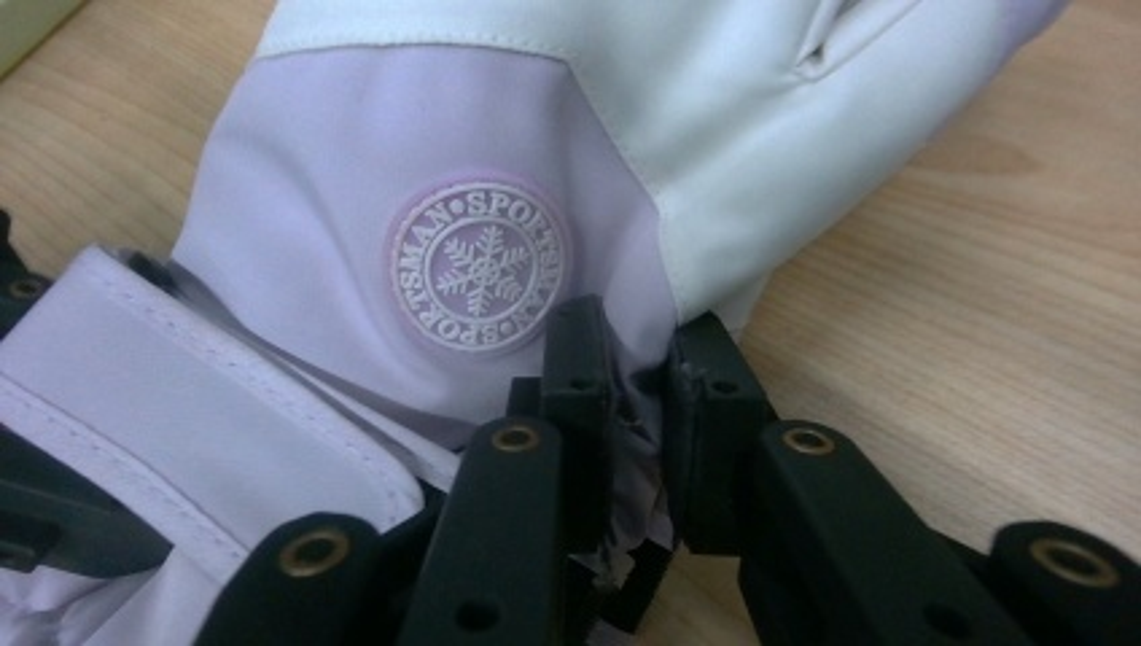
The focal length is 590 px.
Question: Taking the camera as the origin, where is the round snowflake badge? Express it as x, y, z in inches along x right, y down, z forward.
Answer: (-0.5, -0.3, 3.6)

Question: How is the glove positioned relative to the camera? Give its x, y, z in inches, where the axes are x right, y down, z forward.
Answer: (-1.4, -0.7, 3.5)

